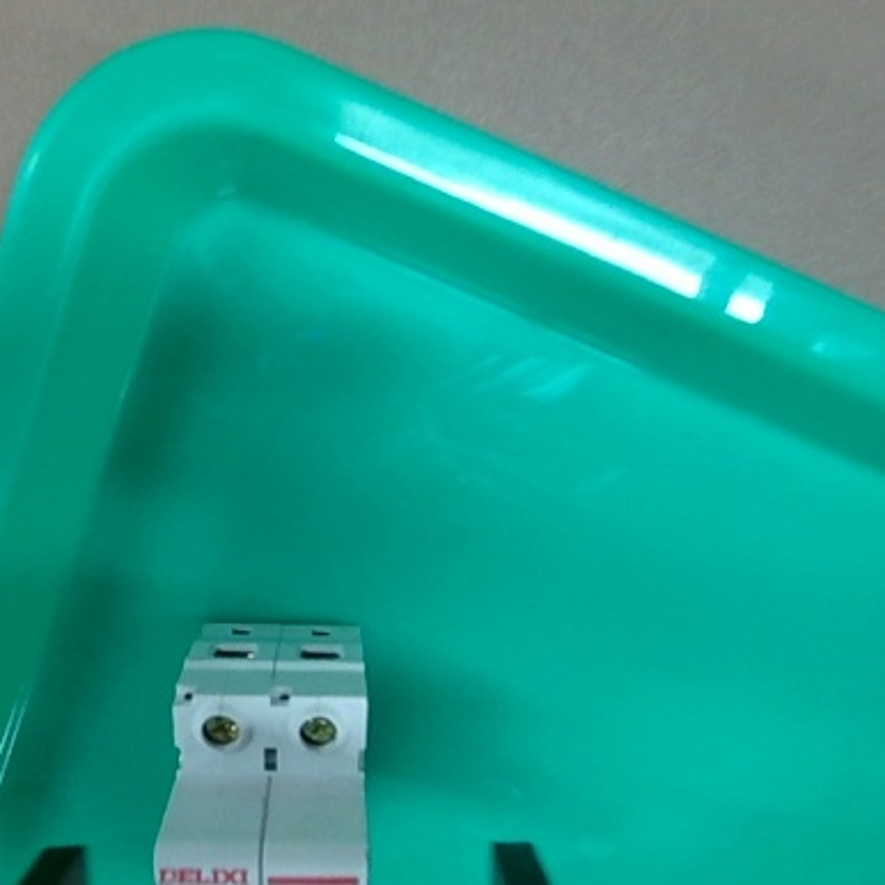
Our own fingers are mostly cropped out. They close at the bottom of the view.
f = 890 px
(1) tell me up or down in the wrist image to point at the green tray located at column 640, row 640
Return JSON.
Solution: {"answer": "up"}
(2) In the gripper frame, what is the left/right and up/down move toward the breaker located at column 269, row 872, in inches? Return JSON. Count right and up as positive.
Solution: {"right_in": -0.1, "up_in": 0.4}
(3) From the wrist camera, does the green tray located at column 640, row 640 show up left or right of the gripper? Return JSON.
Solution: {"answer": "right"}
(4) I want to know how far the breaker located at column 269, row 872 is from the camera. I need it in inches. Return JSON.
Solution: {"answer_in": 5.7}
